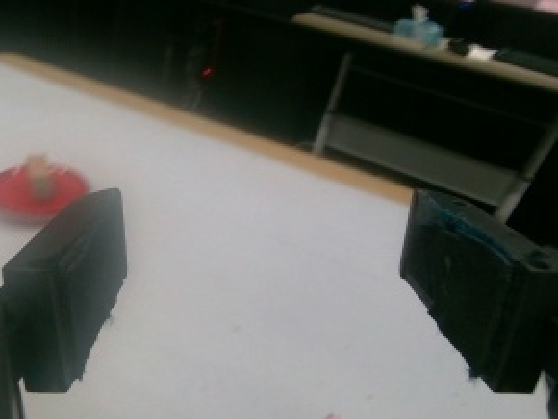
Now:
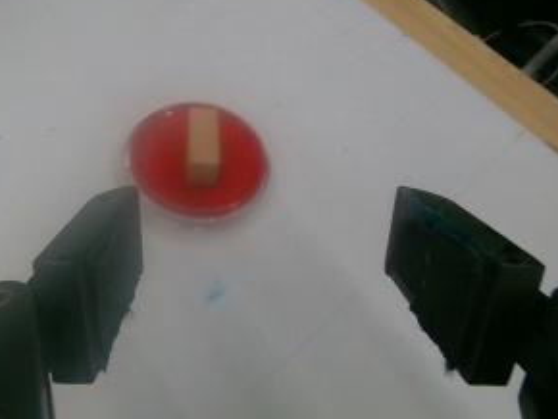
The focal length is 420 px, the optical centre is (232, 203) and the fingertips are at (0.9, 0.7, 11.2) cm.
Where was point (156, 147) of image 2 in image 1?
[12, 188]
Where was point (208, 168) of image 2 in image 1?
[45, 182]
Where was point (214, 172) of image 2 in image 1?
[50, 185]
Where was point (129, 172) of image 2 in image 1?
out of view
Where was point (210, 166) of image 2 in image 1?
[46, 180]
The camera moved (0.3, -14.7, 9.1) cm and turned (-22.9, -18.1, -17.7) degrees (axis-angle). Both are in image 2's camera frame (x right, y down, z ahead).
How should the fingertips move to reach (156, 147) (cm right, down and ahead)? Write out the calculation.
Match in image 1: (12, 188)
Lens distortion: small
Corrected for the turn = (12, 188) rotated by (22.9, 18.1, 17.7) degrees = (186, -30)
Shift in y = -30 - 147 = -177 px
Pixels from centre = -30 - 203 = -233 px
Depth = (focal length * move down - pixels from centre * move ahead) / shift = (420 * (-14.7) - (-233) * 9.1) / (-177) = (-6174 - (-2120.3)) / (-177) = -4053.7 / (-177) = 22.9 cm
Right of the camera = (x - centre x) * depth / focal length = (156 - 232) * 22.9 / 420 = -4.1 cm
Down from the camera = (y - centre y) * depth / focal length = (147 - 203) * 22.9 / 420 = -3.1 cm
Offset = (right, down, depth) - fingertips = (-4.1, -3.1, 22.9) - (0.9, 0.7, 11.2) = (-5.0, -3.8, 11.7) cm
Between the fingers? no
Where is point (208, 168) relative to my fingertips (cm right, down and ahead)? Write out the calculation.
Match in image 1: (45, 182)
Lens distortion: small
Corrected for the turn = (45, 182) rotated by (22.9, 18.1, 17.7) degrees = (217, -29)
Shift in y = -29 - 168 = -197 px
Pixels from centre = -29 - 203 = -232 px
Depth = (focal length * move down - pixels from centre * move ahead) / shift = (420 * (-14.7) - (-232) * 9.1) / (-197) = (-6174 - (-2111.2)) / (-197) = -4062.8 / (-197) = 20.6 cm
Right of the camera = (x - centre x) * depth / focal length = (208 - 232) * 20.6 / 420 = -1.2 cm
Down from the camera = (y - centre y) * depth / focal length = (168 - 203) * 20.6 / 420 = -1.7 cm
Offset = (right, down, depth) - fingertips = (-1.2, -1.7, 20.6) - (0.9, 0.7, 11.2) = (-2.1, -2.4, 9.4) cm
Between the fingers? no
